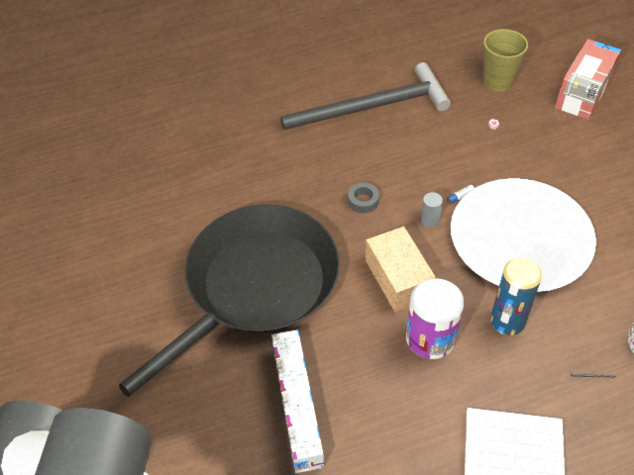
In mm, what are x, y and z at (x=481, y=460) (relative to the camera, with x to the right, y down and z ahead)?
(220, 299, 1085)

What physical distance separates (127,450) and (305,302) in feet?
1.97

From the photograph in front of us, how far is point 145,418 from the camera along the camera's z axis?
1.15 meters

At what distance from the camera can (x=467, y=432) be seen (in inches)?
43.87

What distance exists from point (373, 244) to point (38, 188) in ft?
1.99

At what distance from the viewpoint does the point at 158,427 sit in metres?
1.14

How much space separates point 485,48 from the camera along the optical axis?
1.48 meters

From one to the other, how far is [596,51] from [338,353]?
0.76 m

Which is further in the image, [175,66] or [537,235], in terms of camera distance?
[175,66]

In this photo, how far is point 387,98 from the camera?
150.7 centimetres

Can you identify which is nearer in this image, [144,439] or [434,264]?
[144,439]

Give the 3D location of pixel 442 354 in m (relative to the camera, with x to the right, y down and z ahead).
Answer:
(0.183, 0.172, 1.188)

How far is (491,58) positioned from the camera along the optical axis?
4.845 feet

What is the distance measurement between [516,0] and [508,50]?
0.778 feet

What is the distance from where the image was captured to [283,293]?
1270 mm

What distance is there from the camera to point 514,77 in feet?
4.99

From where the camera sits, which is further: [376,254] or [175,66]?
[175,66]
